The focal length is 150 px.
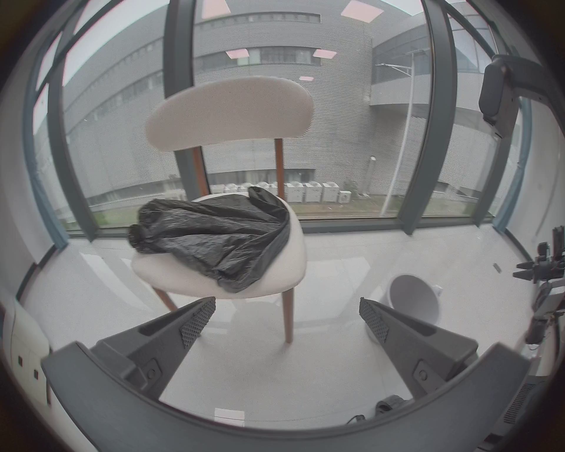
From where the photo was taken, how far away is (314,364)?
16.77 inches

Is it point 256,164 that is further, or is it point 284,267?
point 256,164

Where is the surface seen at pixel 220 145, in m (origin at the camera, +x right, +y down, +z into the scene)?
(-0.326, -0.426, 0.723)

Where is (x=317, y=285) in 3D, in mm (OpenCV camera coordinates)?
(174, 283, 700)

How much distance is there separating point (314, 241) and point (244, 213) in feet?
2.270

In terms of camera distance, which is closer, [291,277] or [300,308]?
[291,277]

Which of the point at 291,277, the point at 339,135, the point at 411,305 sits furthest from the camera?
the point at 339,135

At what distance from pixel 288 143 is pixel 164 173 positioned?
2.317 ft

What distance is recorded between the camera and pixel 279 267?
0.254 m

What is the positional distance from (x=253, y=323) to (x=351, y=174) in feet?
3.093

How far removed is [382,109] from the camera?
0.644 m

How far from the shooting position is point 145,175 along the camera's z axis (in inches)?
26.54

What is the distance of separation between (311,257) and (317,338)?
430 millimetres

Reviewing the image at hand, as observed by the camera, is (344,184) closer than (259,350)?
No

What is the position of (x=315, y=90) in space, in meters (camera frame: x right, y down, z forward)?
(0.167, -0.673, 0.593)

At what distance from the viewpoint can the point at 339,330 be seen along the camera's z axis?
0.524m

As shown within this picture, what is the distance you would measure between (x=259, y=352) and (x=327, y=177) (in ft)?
3.021

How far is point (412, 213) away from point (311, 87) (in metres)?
1.060

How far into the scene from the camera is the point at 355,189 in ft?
2.985

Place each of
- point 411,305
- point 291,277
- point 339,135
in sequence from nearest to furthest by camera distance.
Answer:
point 291,277 < point 411,305 < point 339,135

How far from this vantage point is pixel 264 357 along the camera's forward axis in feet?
1.474

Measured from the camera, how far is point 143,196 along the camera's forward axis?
0.737m

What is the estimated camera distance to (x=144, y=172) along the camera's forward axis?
26.04 inches
